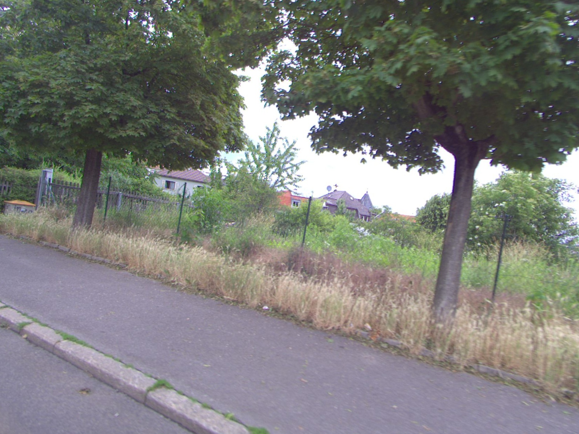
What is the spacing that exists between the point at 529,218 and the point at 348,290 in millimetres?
9243

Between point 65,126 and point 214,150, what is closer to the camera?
point 65,126

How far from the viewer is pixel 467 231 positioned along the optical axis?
4098mm

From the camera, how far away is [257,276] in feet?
19.4

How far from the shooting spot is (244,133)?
10772mm

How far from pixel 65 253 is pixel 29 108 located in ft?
9.26

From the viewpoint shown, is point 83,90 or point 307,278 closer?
point 307,278

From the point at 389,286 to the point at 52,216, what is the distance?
9.75m

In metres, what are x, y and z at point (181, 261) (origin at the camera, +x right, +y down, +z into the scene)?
(-1.87, 0.75, 6.47)

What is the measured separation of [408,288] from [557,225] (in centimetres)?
1087

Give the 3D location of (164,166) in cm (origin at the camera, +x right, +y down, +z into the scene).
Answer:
(-298, -117, 897)

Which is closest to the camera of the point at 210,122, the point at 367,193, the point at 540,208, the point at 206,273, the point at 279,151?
the point at 206,273

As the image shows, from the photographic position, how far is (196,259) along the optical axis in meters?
6.22

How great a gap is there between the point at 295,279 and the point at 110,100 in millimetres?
4264

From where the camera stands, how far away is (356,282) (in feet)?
18.5

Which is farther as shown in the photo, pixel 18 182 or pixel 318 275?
pixel 18 182

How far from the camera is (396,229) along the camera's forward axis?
66.4ft

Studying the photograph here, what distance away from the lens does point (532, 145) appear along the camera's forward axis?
3298mm

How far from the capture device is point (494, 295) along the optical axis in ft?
16.1

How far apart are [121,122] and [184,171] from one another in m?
1.54

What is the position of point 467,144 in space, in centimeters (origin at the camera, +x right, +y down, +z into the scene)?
(198, -78, 392)

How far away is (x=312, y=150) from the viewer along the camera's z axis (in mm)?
5159

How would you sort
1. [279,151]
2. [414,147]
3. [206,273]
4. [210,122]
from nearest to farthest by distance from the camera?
[414,147] < [206,273] < [210,122] < [279,151]
